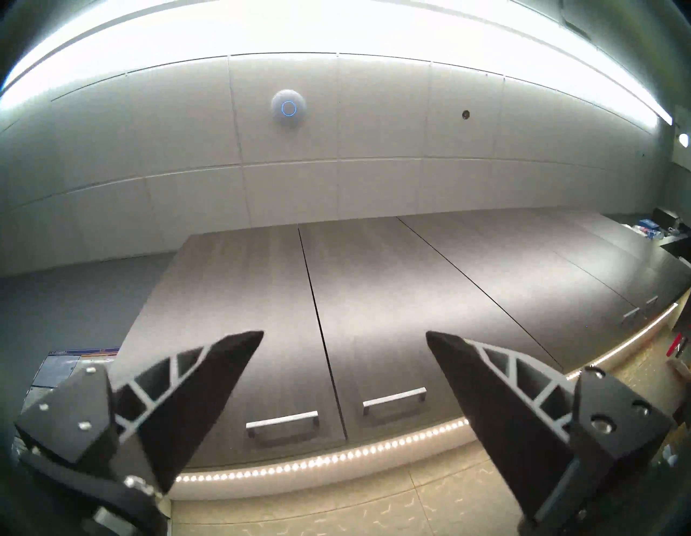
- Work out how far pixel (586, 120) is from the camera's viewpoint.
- 74.9 inches.
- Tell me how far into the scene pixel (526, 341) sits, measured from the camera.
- 21.0 inches.
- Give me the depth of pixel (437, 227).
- 43.4 inches.
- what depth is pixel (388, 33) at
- 53.5 inches.
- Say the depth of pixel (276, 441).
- 14.4 inches.
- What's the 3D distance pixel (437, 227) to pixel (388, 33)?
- 49.2 inches.
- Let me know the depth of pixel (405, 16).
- 51.6 inches.
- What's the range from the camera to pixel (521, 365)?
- 2.9 inches.
